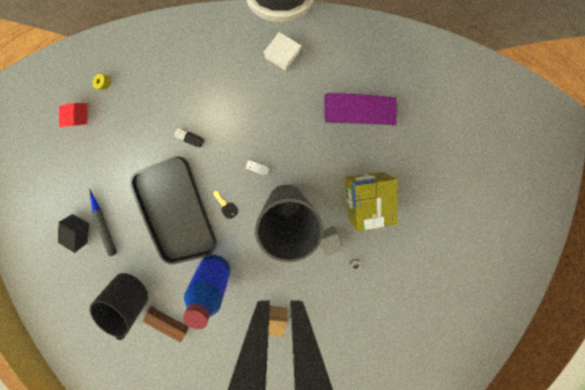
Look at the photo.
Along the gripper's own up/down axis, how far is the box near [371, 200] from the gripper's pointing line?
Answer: 13mm up
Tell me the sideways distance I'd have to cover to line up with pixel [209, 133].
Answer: 93mm to the left
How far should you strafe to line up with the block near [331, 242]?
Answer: 68mm to the right
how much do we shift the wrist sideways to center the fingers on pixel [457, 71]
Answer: 268mm to the right
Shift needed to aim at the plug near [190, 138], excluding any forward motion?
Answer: 116mm to the left, 89mm up
